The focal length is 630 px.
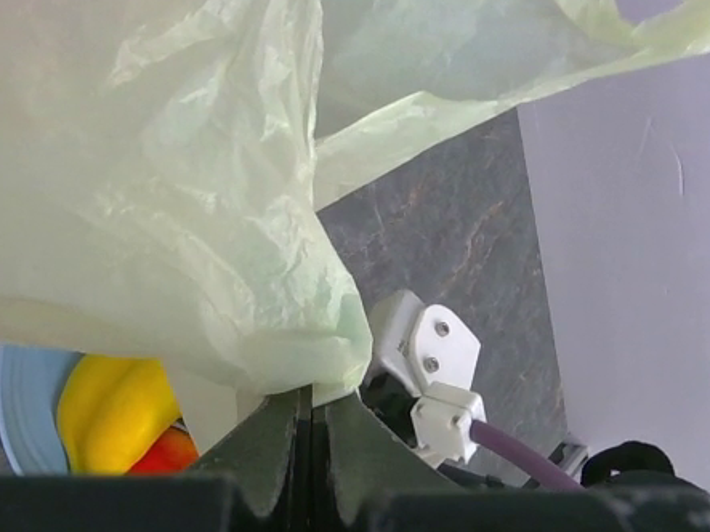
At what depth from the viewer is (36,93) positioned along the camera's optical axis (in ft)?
0.389

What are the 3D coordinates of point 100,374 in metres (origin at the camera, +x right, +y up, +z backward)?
(-0.133, -0.056, -0.318)

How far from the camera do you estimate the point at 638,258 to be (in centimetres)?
80.3

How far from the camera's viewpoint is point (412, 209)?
620 millimetres

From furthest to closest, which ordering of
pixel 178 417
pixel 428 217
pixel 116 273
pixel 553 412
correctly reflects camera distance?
pixel 553 412 → pixel 428 217 → pixel 178 417 → pixel 116 273

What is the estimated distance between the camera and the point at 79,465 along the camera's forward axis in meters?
0.311

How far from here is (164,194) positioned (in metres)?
0.118

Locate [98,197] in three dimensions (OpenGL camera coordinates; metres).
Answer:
(-0.048, 0.013, -0.115)

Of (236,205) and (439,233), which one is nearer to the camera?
(236,205)

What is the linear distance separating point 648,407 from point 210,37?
0.854 meters

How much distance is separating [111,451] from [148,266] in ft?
0.721

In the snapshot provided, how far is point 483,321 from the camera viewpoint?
27.96 inches

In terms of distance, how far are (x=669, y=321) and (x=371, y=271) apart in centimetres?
44.9

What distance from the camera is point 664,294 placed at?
79.4cm

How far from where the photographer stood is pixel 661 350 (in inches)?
31.94

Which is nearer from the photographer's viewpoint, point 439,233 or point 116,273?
point 116,273

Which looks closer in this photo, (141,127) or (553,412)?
(141,127)

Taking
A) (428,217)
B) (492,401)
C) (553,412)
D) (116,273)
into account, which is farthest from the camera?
(553,412)

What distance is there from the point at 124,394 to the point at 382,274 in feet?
1.016

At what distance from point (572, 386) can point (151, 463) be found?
2.317ft

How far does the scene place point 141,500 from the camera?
31 mm

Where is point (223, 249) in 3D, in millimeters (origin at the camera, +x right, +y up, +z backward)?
(-25, 3, -119)

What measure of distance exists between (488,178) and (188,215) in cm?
65.9
